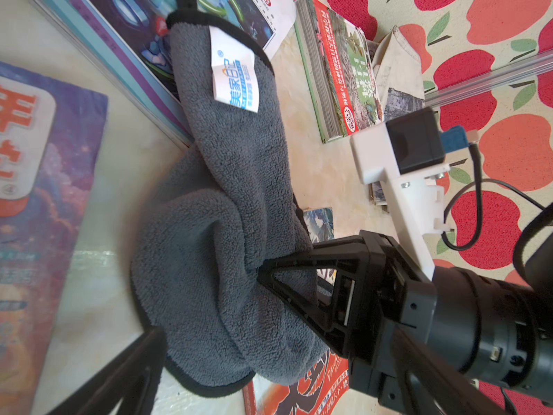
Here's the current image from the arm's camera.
**Does the grey cloth near (223, 215) fall at a range of less than 10 centimetres from the camera?**
no

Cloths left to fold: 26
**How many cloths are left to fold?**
26 cloths

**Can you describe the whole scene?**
A fluffy grey cloth with dark edging and a white label lies crumpled on a pale, shiny surface, with a black robot gripper reaching it from the right. Colourful printed books or magazines lie around it. A white device with a black block and cables sits near a fabric printed with red and orange fruit.

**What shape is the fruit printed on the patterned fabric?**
The printed fruit is rounded, like an apple.

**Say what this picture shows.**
A black robot gripper is at a fluffy grey cloth lying on a pale surface with colourful books or magazines around it.

